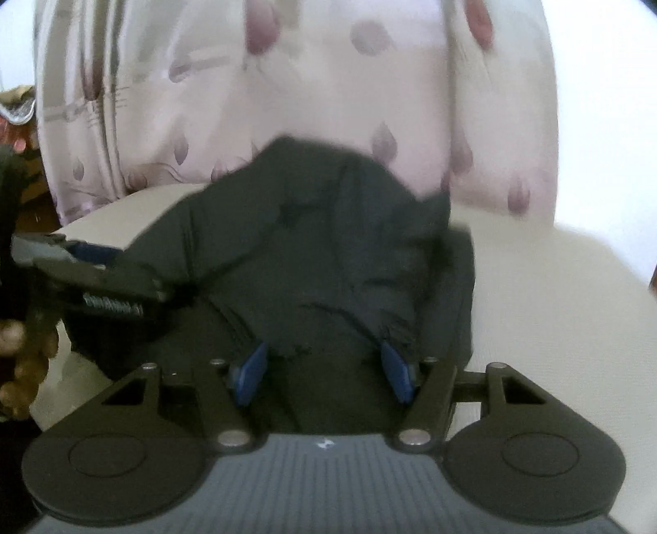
[request] Find the distance between pixel x=456, y=148 and pixel x=138, y=89.
[A] 1125 mm
[B] 760 mm
[reply] [B] 760 mm
[request] How far from the camera would you say pixel x=95, y=236 is?
[A] 450 mm
[B] 968 mm
[reply] [A] 450 mm
[request] In this picture, how far from the camera is pixel x=122, y=168?
[A] 1429 mm
[B] 683 mm
[reply] [B] 683 mm
[request] Verify: pixel x=138, y=89 has smaller depth from the camera than pixel x=499, y=485.
[A] No
[B] Yes
[reply] [A] No
[request] Any idea how far pixel x=542, y=496 is from pixel x=499, y=485?
[reply] 9 mm
